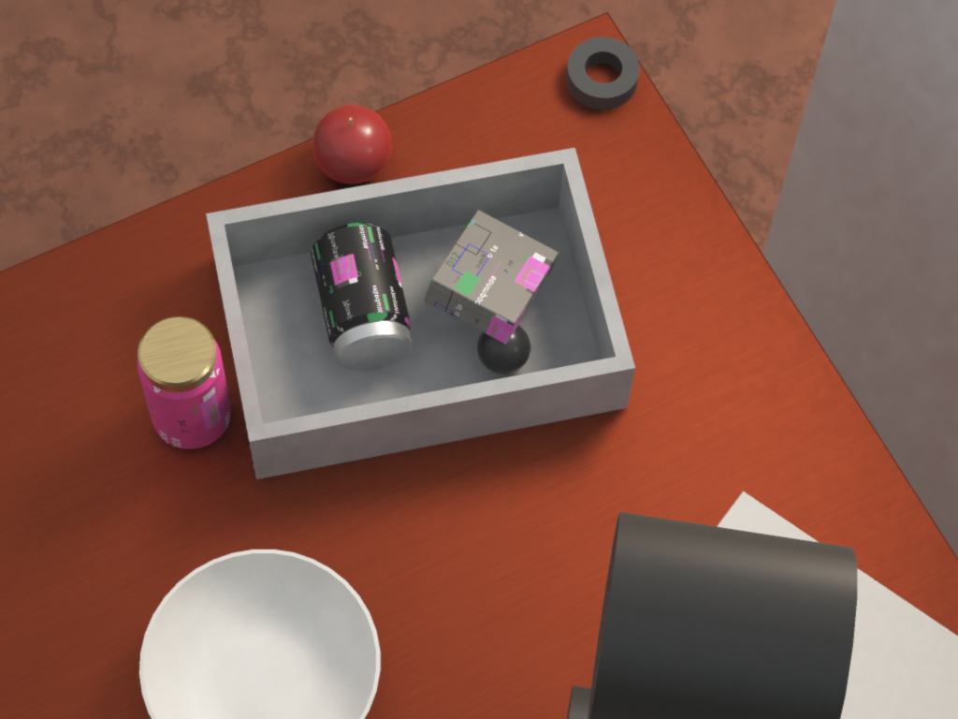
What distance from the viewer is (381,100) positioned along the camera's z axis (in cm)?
275.9

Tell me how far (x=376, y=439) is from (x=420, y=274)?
0.166m

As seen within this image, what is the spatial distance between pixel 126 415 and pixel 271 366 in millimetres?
121

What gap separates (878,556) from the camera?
172.9 cm

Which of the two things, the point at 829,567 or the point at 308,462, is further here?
the point at 308,462

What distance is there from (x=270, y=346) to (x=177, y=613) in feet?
0.796

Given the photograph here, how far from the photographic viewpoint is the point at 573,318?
5.931 ft

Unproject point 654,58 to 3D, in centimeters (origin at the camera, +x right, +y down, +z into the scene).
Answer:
(22.0, -37.8, 279.4)

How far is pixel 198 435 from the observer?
5.671 feet

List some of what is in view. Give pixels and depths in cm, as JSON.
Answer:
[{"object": "jar", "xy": [362, 297], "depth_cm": 173.8}, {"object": "box", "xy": [491, 276], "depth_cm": 174.6}]

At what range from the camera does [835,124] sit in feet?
7.494

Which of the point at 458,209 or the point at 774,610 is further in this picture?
the point at 458,209

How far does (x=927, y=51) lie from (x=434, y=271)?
0.534 meters

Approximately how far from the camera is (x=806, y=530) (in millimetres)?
1737

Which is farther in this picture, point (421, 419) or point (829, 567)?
point (421, 419)

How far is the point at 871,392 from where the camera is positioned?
2504 millimetres

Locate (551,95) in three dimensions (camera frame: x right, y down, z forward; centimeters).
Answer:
(6.2, -22.6, 190.2)

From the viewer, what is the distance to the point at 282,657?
1.679 meters
